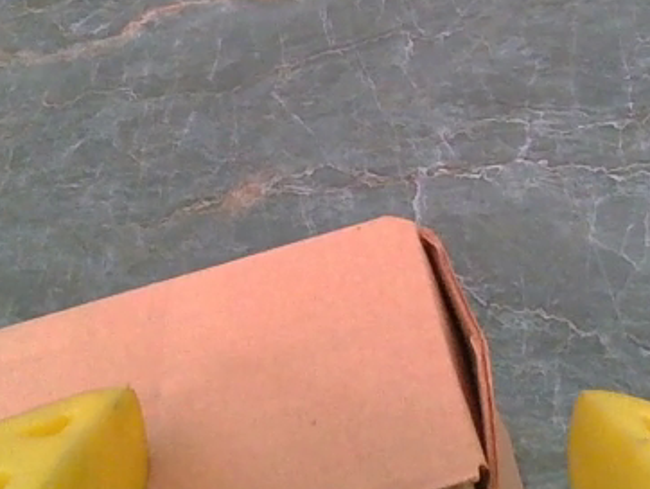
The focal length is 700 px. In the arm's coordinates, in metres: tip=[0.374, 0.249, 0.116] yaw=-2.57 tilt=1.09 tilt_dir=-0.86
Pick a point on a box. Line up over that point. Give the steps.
Box: at (223, 401)
Going straight down, the gripper lands at: (358, 425)
Gap right in the picture ≈ -0.020 m
Gap up in the picture ≈ 0.004 m
Picture right, in the arm's axes = (cos(yaw), sin(yaw)) = (cos(-2.57), sin(-2.57)) = (-0.841, -0.541)
Picture up, in the arm's axes = (-sin(yaw), cos(yaw)) = (0.541, -0.841)
Move = gap right × picture right + gap up × picture up = -0.020 × (-0.841, -0.541) + 0.004 × (0.541, -0.841) = (0.019, 0.007) m
Target = tip + move = (0.374, 0.249) + (0.019, 0.007) = (0.393, 0.256) m
Length of the move = √(0.019² + 0.007²) = 0.02025 m
Lined up before moving (within 0.02 m)? 0.02025 ≥ 0.02, so no
